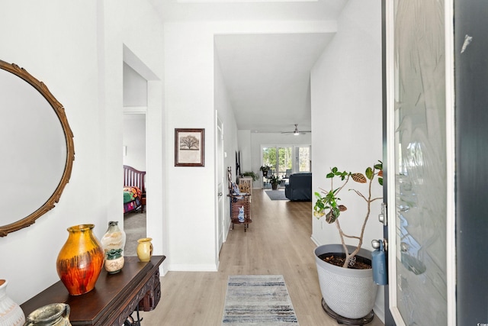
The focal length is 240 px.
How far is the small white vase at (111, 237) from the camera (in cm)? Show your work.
Edges: (112, 220), (112, 250)
Actual size ≈ 16.4 cm
Size in the image = 250 - 220 = 30 px
Depth = focal length × actual size / size in the image = 240 × 16.4 / 30 = 131.2 cm
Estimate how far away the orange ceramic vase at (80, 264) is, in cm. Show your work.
Edges: (93, 224), (68, 293)
Actual size ≈ 30.2 cm
Size in the image = √((93 - 68)² + (293 - 224)²) = 73 px
Depth = focal length × actual size / size in the image = 240 × 30.2 / 73 = 99.3 cm
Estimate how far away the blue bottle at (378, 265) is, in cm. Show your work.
Edges: (378, 239), (380, 285)
Actual size ≈ 22.3 cm
Size in the image = √((380 - 378)² + (285 - 239)²) = 46 px
Depth = focal length × actual size / size in the image = 240 × 22.3 / 46 = 116.3 cm
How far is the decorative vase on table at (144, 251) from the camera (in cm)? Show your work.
Edges: (144, 237), (144, 262)
Actual size ≈ 14.1 cm
Size in the image = 262 - 237 = 25 px
Depth = focal length × actual size / size in the image = 240 × 14.1 / 25 = 135.4 cm
